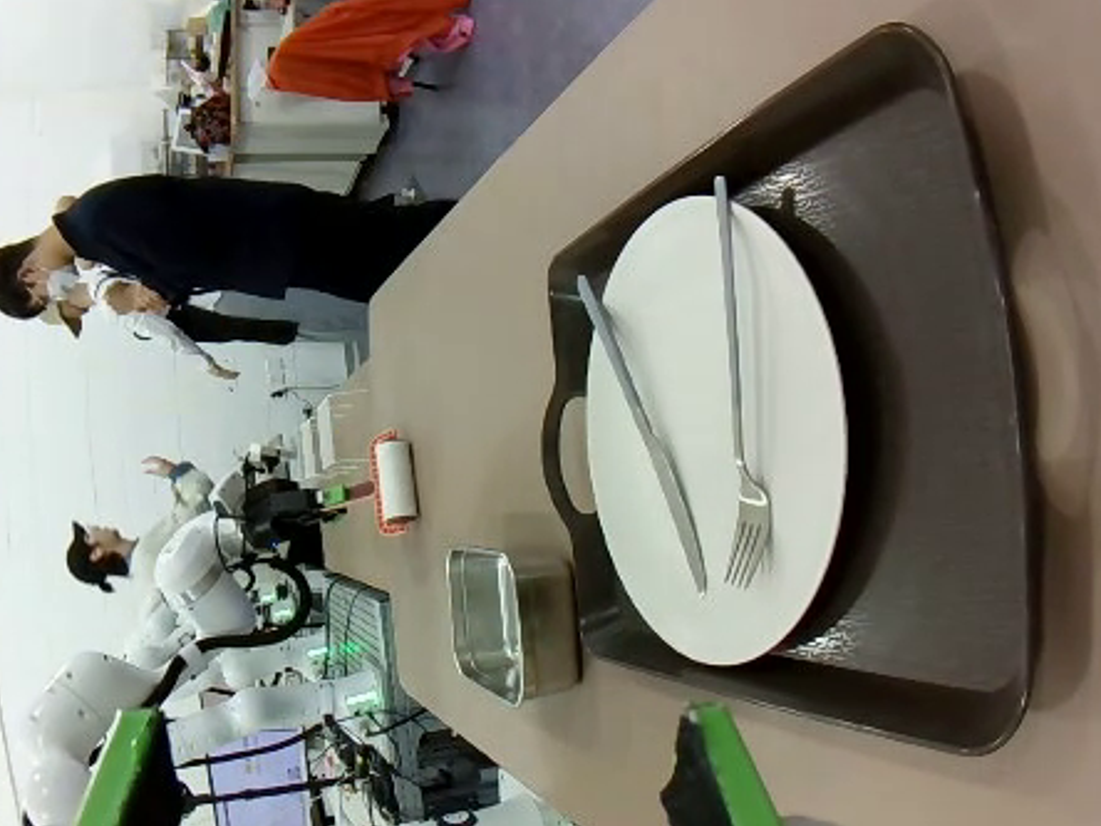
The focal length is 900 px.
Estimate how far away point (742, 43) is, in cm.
43.6
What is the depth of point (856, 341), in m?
0.384
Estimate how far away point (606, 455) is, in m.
0.594
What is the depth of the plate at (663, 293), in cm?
49.5
